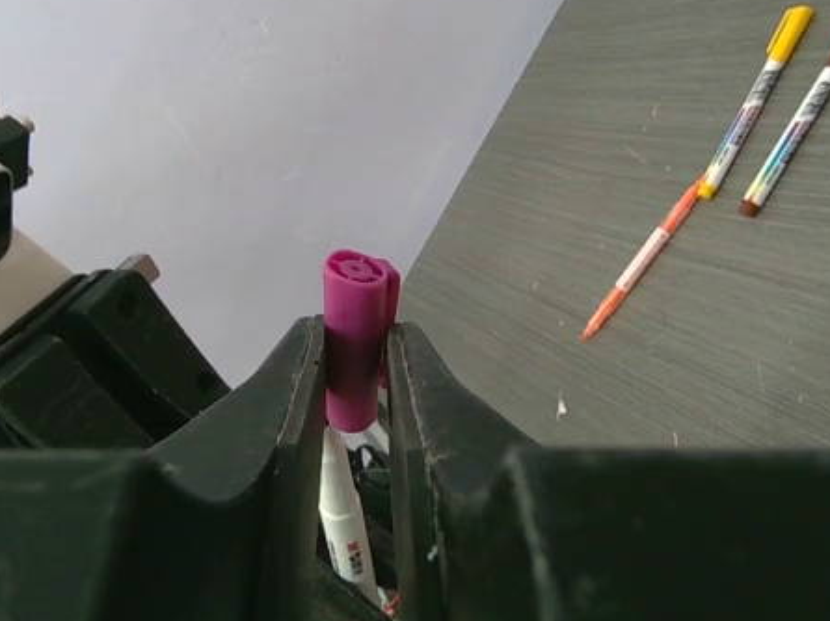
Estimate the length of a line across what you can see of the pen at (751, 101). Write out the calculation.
Real size ≈ 14.1 cm
Edges: (700, 196), (803, 7)
Size in the image = √((803 − 700)² + (196 − 7)²) = 215 px
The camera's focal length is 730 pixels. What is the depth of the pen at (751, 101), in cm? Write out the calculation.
Distance from the camera = focal length × real size / size in the image = 730 × 14.1 / 215 = 47.9 cm
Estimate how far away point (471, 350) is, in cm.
62.8
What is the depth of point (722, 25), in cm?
54.8
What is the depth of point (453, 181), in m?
0.862
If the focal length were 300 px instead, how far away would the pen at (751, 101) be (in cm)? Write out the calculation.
Distance from the camera = focal length × real size / size in the image = 300 × 14.1 / 215 = 19.7 cm
